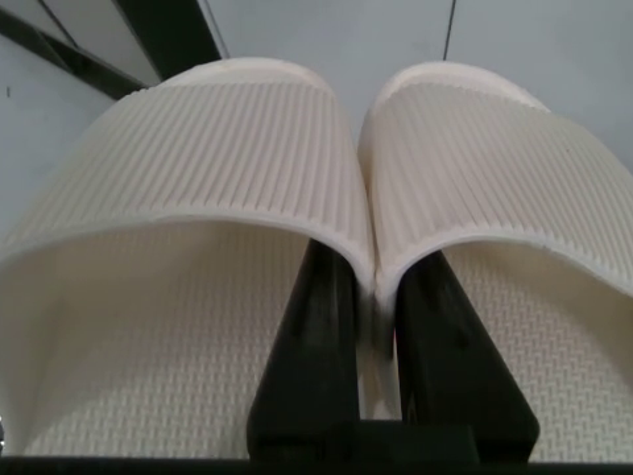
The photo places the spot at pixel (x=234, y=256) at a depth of 159 millimetres.
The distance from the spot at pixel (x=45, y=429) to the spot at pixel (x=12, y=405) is 13 millimetres.
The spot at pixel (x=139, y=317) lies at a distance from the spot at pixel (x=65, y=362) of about 26 millimetres.
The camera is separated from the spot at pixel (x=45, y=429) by 135 millimetres.
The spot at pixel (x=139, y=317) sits 153 millimetres from the camera.
